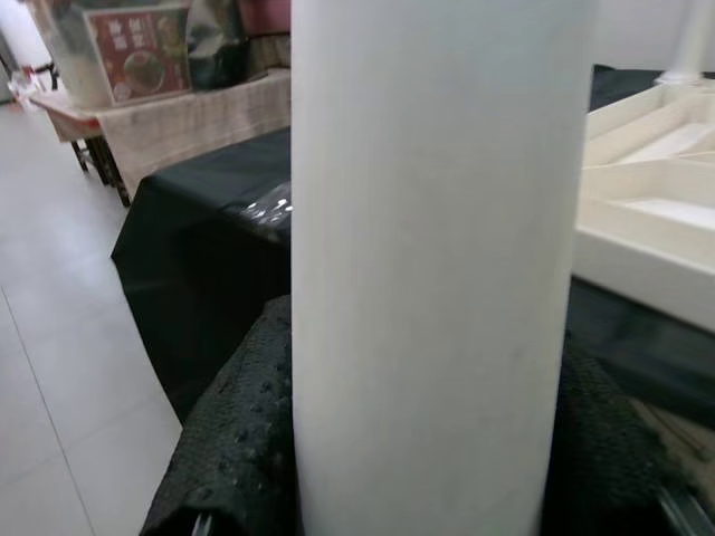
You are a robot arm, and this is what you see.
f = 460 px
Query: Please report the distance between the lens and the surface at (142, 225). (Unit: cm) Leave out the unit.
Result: 58.1
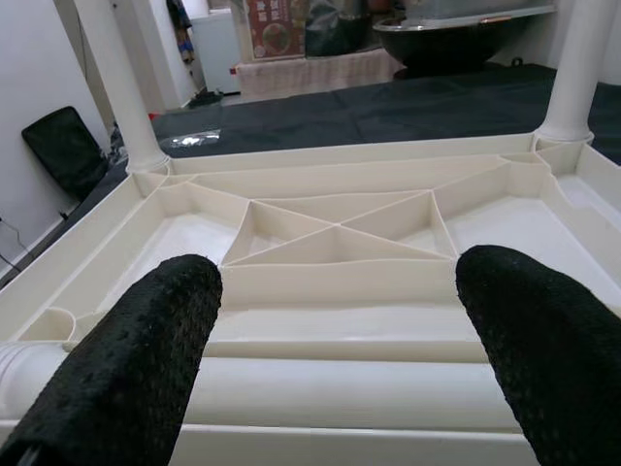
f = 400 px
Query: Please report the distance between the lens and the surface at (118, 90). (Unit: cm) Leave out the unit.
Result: 40.3
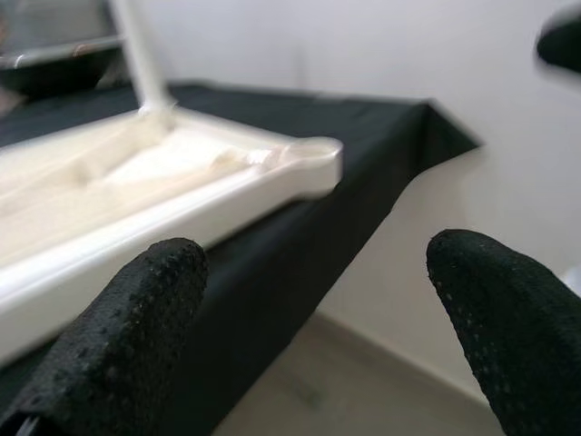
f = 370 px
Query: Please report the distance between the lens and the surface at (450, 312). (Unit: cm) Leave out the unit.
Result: 9.3
